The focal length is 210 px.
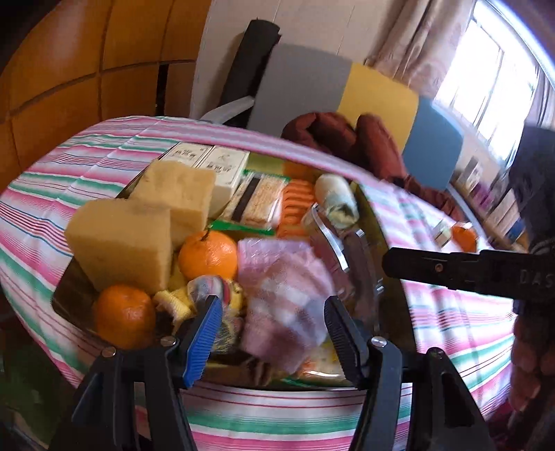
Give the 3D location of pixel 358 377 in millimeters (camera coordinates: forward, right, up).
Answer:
(61, 31, -49)

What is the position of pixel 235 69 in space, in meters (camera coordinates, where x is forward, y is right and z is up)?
(0.792, -0.190, 0.859)

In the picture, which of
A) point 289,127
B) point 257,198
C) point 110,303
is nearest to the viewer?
point 110,303

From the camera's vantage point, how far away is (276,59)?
2.302ft

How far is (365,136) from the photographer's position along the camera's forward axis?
0.460 metres

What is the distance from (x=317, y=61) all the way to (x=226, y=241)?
0.982 m

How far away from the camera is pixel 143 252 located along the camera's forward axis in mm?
111

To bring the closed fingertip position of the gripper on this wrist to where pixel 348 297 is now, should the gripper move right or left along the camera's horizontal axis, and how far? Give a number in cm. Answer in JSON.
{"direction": "right", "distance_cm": 6.2}

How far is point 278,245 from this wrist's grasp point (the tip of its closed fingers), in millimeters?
58

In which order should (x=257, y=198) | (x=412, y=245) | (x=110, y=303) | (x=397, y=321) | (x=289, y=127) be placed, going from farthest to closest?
(x=289, y=127)
(x=412, y=245)
(x=257, y=198)
(x=397, y=321)
(x=110, y=303)

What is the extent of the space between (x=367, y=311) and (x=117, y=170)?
1.252 ft

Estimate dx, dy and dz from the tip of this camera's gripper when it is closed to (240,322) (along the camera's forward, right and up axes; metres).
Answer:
(-0.009, -0.020, -0.014)

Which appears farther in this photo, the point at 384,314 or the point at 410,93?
the point at 410,93

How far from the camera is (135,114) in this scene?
68.0 centimetres

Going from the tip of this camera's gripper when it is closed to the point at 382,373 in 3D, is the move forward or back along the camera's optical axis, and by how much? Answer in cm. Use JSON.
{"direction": "back", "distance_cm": 7.7}

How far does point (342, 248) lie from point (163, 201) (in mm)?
154

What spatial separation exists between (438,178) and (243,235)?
116.5 centimetres

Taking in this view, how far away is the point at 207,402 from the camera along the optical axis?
0.112 m

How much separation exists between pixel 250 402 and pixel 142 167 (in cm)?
34.1

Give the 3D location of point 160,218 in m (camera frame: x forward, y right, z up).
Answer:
(0.129, -0.077, 0.016)

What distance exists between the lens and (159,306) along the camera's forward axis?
0.122 metres

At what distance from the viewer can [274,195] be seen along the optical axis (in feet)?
0.749

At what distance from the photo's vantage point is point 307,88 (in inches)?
29.84

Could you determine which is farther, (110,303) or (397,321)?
(397,321)

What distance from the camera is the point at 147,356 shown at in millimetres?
61

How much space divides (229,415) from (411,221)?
0.444 m

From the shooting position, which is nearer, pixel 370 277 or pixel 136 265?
pixel 136 265
